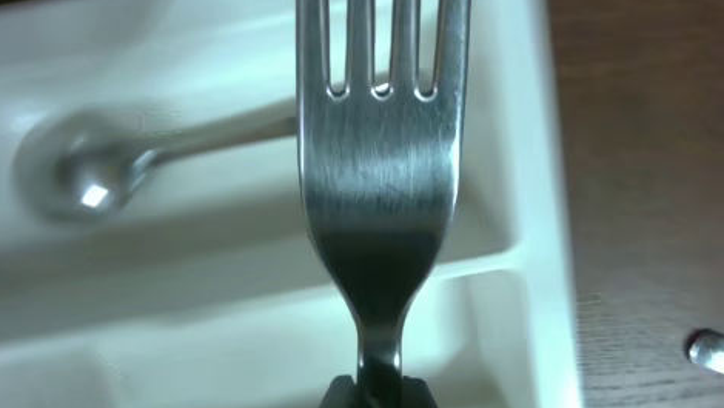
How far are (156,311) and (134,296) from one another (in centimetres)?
1.8

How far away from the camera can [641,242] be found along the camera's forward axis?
0.764ft

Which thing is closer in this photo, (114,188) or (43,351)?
(43,351)

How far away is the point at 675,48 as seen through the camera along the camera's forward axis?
0.22m

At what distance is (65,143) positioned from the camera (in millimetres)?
224

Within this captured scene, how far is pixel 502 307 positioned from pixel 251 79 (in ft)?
0.47

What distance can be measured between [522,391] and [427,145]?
16.1cm

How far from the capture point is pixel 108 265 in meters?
0.23

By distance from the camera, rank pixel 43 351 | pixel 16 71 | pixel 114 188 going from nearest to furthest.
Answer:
pixel 16 71, pixel 43 351, pixel 114 188

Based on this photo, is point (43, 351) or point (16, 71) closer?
point (16, 71)

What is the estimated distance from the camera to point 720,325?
0.24 m

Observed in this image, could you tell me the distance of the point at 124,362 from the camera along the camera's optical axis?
0.25 metres

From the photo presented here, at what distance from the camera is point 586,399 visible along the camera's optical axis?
0.813 feet

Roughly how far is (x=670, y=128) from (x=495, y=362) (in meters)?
0.13

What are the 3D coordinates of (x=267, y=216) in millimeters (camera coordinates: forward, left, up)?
(232, 44, -6)

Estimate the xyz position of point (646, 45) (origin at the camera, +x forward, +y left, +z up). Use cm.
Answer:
(21.8, -12.5, 7.0)

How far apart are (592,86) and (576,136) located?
0.073ft

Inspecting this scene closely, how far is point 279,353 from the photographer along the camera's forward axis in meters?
0.24

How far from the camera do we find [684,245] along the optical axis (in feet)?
0.76

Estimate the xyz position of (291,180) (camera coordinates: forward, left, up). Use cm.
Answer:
(22.9, 3.2, 1.0)

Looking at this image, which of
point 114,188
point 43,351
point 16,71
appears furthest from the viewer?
point 114,188

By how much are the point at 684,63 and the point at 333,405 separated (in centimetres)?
22.5

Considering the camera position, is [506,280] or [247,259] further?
[247,259]
